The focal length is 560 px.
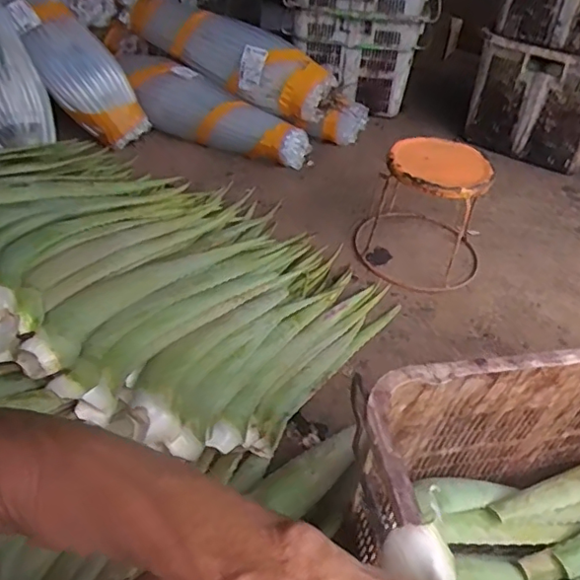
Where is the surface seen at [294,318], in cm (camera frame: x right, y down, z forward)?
(0.8, 5.0, 101.1)

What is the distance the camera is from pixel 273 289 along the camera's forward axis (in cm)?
100.6

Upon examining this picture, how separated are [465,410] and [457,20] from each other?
169.9 centimetres

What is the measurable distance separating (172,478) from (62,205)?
59.7 centimetres

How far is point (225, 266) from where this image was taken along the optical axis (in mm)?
988

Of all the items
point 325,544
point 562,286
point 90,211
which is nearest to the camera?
point 325,544

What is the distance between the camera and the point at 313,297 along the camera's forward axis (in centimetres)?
107.5

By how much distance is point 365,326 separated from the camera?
3.639 ft

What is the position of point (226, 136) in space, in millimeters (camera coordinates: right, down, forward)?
(-151, -364, 1340)

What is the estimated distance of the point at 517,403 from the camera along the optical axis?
2.456 ft

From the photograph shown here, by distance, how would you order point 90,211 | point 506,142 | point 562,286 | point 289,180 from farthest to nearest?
point 506,142 → point 289,180 → point 562,286 → point 90,211

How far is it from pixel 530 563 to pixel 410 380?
376mm

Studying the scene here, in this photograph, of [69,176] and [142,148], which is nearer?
[69,176]

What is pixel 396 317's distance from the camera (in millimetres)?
1149

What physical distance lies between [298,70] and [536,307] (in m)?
0.772

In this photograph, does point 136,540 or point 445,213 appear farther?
point 445,213

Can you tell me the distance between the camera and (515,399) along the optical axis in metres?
0.742

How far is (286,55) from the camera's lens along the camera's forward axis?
1.325 m

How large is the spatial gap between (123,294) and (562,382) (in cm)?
61.8

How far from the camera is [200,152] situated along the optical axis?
1349mm

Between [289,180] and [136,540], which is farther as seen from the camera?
[289,180]

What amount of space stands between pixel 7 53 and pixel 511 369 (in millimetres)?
906

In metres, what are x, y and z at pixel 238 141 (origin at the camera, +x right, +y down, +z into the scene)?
(-0.124, -0.356, 1.350)
